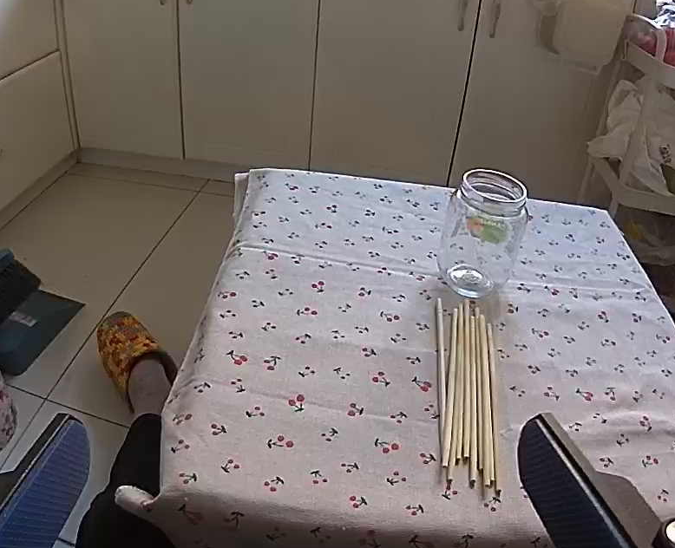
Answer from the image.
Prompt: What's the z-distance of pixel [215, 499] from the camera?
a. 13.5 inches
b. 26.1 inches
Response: a

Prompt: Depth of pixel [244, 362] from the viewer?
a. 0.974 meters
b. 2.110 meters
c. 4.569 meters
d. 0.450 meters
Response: d

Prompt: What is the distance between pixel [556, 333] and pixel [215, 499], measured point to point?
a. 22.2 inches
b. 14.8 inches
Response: b

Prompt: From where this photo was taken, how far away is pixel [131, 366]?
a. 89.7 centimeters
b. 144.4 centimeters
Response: a

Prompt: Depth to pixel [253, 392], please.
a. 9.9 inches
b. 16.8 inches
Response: b

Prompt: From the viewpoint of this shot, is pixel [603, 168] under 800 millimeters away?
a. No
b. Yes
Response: a

